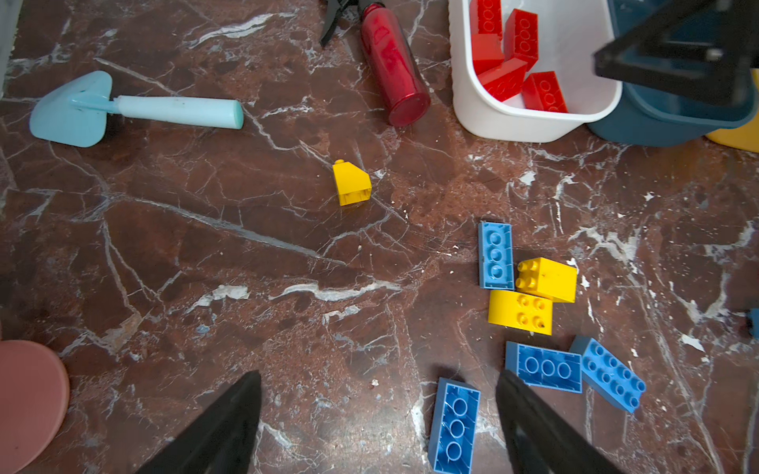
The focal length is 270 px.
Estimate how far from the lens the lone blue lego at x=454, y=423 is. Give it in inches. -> 9.2 in from the camera.
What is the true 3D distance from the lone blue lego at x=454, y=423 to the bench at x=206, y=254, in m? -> Looks like 0.269 m.
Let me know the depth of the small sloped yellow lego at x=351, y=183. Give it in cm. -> The camera is 25.1 cm from the small sloped yellow lego at x=351, y=183.
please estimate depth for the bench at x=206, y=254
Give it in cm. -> 25.3 cm.
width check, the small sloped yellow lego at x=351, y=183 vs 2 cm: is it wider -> yes
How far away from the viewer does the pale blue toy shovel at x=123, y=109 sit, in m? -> 0.246 m from the camera.
